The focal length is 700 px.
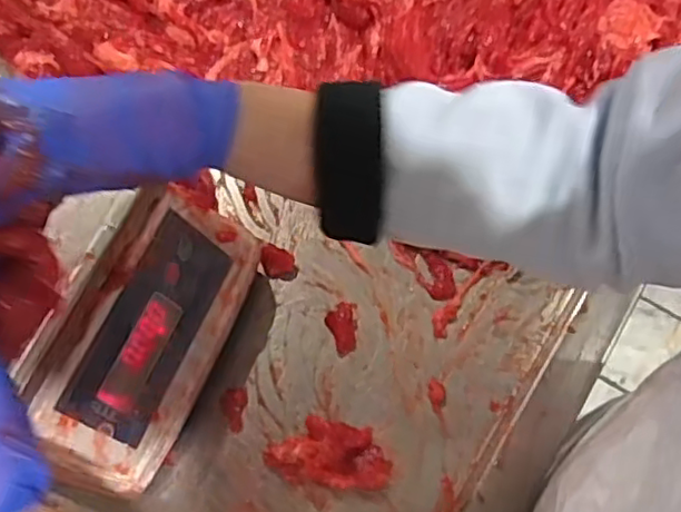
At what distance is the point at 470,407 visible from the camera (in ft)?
1.847

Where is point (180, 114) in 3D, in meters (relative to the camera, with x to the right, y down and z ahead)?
(-0.075, -0.066, 0.327)

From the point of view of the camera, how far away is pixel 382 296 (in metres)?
0.607

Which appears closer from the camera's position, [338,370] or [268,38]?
[338,370]

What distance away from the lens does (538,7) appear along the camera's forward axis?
26.26 inches

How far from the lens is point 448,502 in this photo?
0.533 meters

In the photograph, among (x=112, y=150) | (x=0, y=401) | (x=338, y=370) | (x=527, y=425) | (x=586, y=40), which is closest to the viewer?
(x=0, y=401)

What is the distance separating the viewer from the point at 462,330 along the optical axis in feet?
1.920

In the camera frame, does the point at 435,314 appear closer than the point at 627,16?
Yes

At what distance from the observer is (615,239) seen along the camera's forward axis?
336 millimetres

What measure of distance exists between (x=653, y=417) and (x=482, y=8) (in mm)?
446

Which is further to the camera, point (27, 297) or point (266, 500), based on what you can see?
point (266, 500)

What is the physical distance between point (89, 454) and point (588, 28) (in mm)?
565

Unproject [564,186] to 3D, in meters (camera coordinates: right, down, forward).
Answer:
(0.108, -0.033, 0.335)

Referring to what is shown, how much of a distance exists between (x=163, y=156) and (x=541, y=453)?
350 millimetres

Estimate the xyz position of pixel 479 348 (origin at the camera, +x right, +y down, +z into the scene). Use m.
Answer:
(0.115, 0.077, 0.580)

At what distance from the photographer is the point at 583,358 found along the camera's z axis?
53.8 centimetres

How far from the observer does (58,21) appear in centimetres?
70.9

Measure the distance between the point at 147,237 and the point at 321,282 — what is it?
0.549 ft

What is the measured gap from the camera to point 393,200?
0.356m

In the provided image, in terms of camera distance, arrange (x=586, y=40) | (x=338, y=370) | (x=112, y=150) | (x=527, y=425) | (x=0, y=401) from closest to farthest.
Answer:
(x=0, y=401) < (x=112, y=150) < (x=527, y=425) < (x=338, y=370) < (x=586, y=40)

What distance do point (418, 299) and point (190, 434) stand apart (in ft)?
0.724

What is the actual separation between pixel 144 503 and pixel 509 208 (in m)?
0.380
